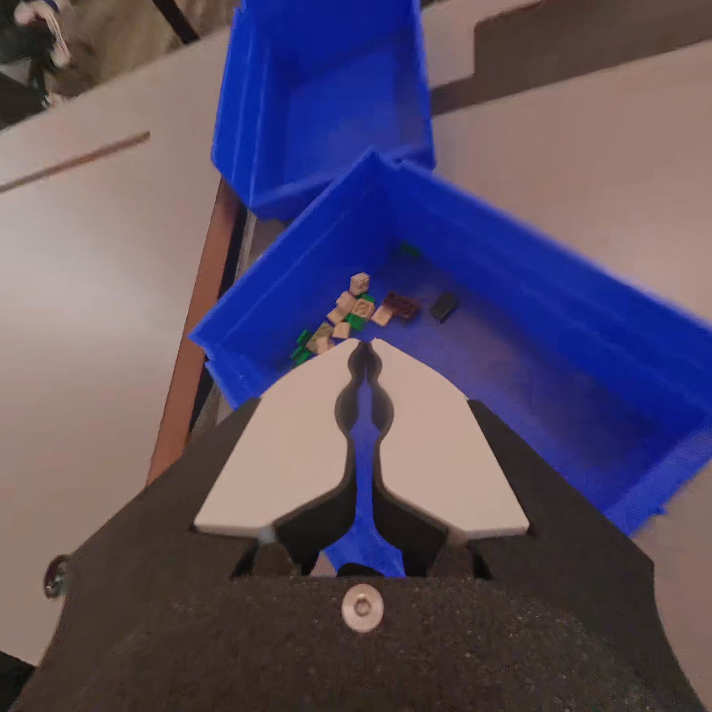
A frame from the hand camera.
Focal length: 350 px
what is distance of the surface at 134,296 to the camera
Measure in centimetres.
~39.6 centimetres
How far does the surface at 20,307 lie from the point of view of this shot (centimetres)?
~48.2 centimetres
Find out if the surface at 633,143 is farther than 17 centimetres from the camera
yes
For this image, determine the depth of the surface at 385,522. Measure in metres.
~0.071 metres
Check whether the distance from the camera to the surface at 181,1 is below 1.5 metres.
no
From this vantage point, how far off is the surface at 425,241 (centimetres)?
~31.5 centimetres
